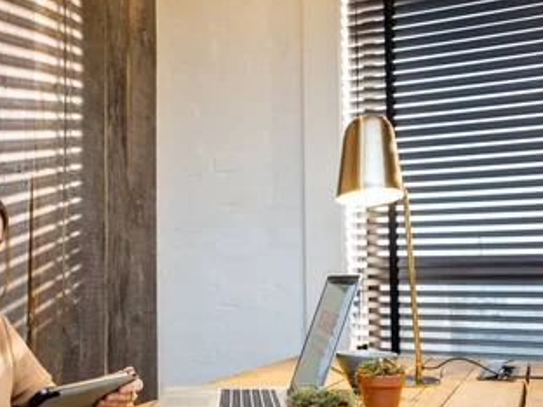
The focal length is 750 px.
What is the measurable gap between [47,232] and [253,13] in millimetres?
1331

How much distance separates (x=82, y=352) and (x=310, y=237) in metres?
1.00

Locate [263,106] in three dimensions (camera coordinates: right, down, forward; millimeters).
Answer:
(-37, -400, 3145)

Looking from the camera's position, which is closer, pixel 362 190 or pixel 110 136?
pixel 362 190

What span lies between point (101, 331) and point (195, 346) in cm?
51

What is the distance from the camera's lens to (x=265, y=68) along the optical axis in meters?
3.16

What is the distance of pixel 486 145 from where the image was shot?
2.94 meters

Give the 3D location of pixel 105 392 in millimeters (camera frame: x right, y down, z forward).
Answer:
(-306, 348, 1339)

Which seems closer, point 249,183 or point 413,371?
point 413,371

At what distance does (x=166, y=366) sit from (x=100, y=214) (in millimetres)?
797

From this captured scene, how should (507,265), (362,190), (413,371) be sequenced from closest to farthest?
(362,190) → (413,371) → (507,265)

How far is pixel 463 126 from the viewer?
2969 millimetres

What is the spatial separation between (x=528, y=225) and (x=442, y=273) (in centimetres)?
35

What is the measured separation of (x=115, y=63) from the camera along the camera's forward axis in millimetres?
2988

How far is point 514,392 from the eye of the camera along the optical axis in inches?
72.6

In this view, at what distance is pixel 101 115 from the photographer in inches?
113

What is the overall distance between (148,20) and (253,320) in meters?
1.38

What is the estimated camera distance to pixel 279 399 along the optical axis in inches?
60.6

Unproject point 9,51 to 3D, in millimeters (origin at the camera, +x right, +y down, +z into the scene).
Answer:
(-834, -486, 2335)

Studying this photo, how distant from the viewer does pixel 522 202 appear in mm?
2890

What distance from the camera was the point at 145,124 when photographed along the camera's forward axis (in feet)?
10.5

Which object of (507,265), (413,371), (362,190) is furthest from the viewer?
(507,265)

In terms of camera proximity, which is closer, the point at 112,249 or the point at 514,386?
the point at 514,386
